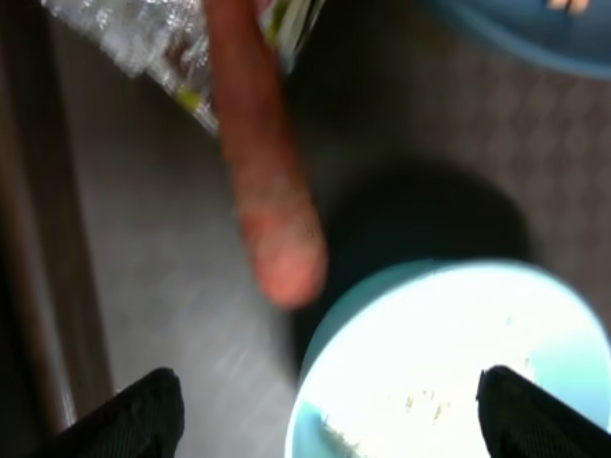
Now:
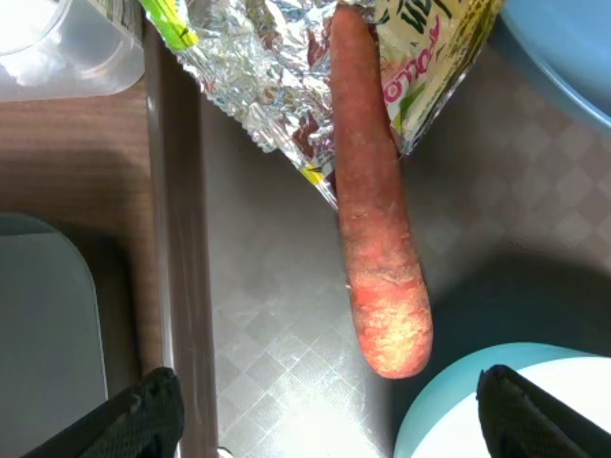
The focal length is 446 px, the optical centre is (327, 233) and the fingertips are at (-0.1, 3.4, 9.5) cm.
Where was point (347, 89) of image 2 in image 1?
out of view
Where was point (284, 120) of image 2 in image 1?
[151, 37]
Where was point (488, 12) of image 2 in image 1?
out of view
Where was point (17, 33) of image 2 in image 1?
out of view
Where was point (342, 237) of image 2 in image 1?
[225, 163]
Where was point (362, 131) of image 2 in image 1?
[235, 43]
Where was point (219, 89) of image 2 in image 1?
[64, 1]
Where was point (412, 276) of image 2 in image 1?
[298, 201]
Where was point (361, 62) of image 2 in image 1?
out of view
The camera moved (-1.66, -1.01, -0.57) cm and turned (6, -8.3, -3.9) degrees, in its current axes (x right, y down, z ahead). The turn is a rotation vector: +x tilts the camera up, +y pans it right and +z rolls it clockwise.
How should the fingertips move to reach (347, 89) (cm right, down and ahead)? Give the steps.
In image 1: out of view, so can't triangulate
Estimated depth ≈ 14.7 cm
Right of the camera = (x - centre x) × depth / focal length = (347 - 327) × 14.7 / 446 = 0.7 cm
Down from the camera = (y - centre y) × depth / focal length = (89 - 233) × 14.7 / 446 = -4.7 cm
From the fingertips = (right, down, depth) - fingertips = (0.7, -4.7, 14.7) - (-0.1, 3.4, 9.5) = (0.8, -8.1, 5.2) cm
Between the fingers? no
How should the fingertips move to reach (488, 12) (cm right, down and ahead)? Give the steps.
In image 1: out of view, so can't triangulate
Estimated depth ≈ 10.9 cm
Right of the camera = (x - centre x) × depth / focal length = (488 - 327) × 10.9 / 446 = 3.9 cm
Down from the camera = (y - centre y) × depth / focal length = (12 - 233) × 10.9 / 446 = -5.4 cm
From the fingertips = (right, down, depth) - fingertips = (3.9, -5.4, 10.9) - (-0.1, 3.4, 9.5) = (4.0, -8.8, 1.4) cm
Between the fingers? no
